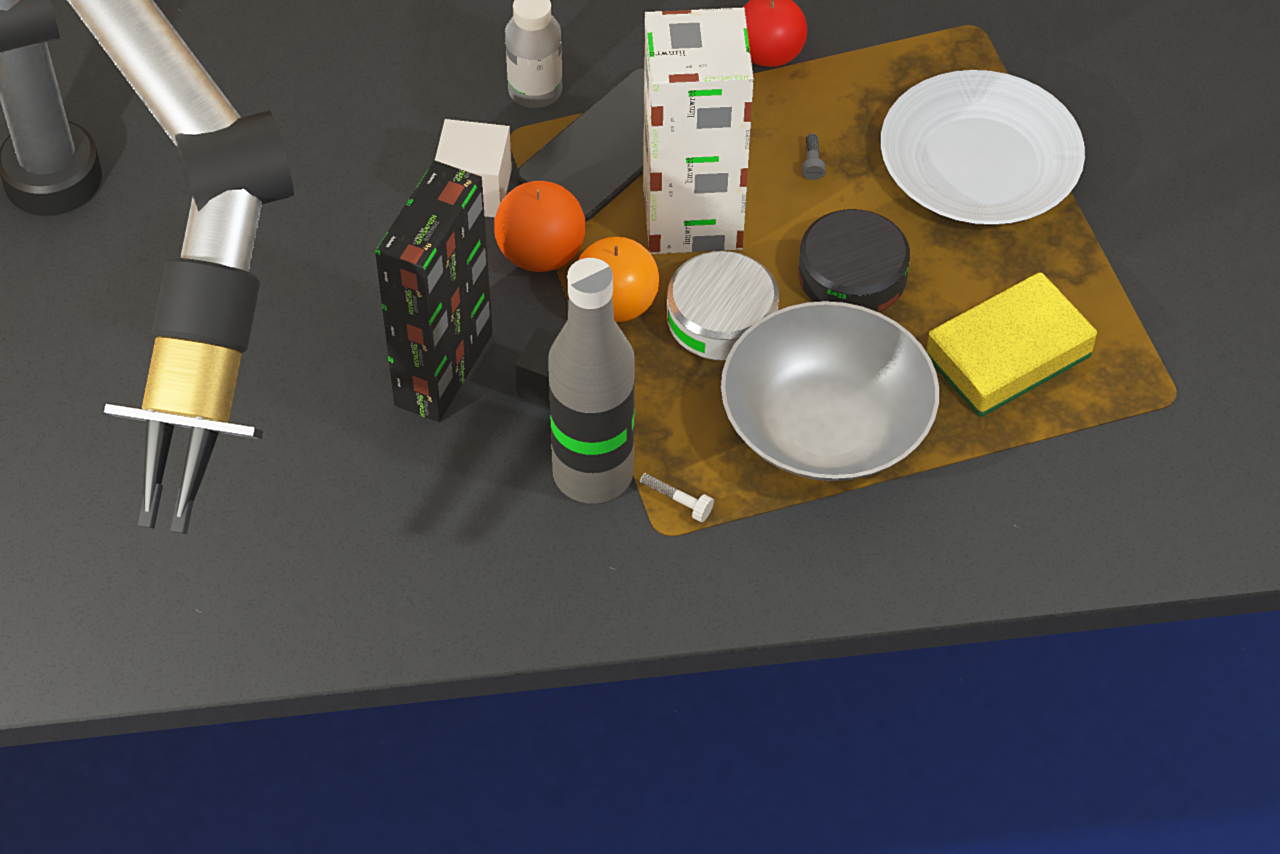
[request] i need the depth for the bolt at (698,505)
Measure in metres.
[reply] 1.85 metres
[request] Can you estimate how far the box at (435,290) is from pixel (232,451)? Measure in metres.
[reply] 0.22 metres
[request] Please verify whether the lens is less than 3 metres from pixel (805,23). (Y/N)
[reply] Y
[request] Roughly how far is the sponge at (1010,344) from the cube at (479,156) in the actual scene? Measure in metres.
[reply] 0.44 metres
[request] Would you say the box at (435,290) is behind pixel (1040,130), depth-wise, from the camera's view? (Y/N)
[reply] N
[request] What depth would a depth sensor at the camera report for the sponge at (1010,344)? Measure in metres.
[reply] 1.91 metres
[request] Next, the distance between the bolt at (698,505) and pixel (1040,130). Measure in metres.
[reply] 0.47 metres
[request] Distance of the cube at (479,156) from the lens? Measure in metres.
[reply] 1.99 metres
